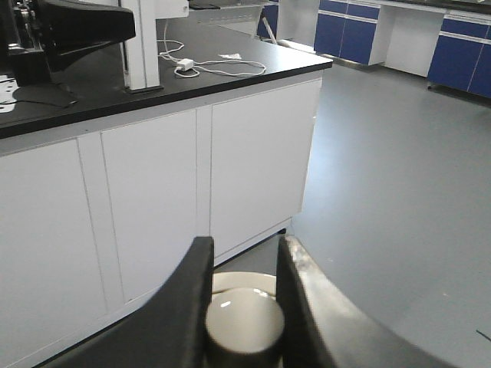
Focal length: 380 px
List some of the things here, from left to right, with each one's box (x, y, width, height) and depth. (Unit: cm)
white cabinet: [0, 140, 106, 226]; 110.2 cm
white cabinet: [102, 110, 94, 192]; 116.5 cm
white cable: [157, 20, 110, 58]; 150.9 cm
white power adapter: [176, 58, 18, 13]; 133.5 cm
white cabinet: [210, 80, 111, 175]; 136.4 cm
blue cabinet: [427, 35, 56, 55]; 350.3 cm
blue cabinet: [469, 44, 22, 53]; 339.7 cm

